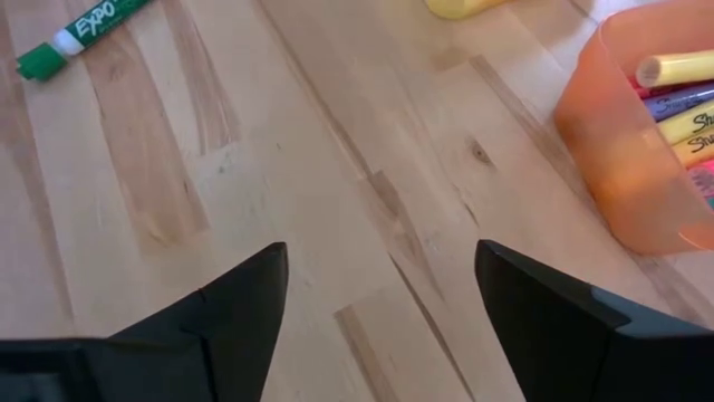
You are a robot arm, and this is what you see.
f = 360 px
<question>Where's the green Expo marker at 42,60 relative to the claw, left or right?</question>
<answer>left</answer>
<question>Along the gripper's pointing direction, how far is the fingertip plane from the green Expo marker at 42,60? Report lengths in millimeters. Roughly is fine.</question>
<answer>177</answer>
